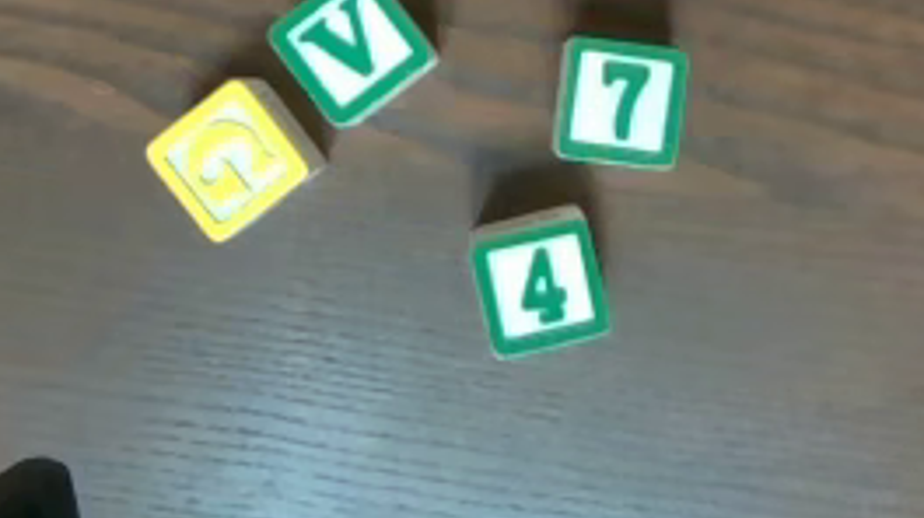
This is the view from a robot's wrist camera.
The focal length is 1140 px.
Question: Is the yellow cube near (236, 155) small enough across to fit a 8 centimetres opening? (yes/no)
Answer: yes

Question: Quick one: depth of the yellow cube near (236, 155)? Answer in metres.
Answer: 0.28 metres

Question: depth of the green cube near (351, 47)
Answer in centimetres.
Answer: 28 centimetres

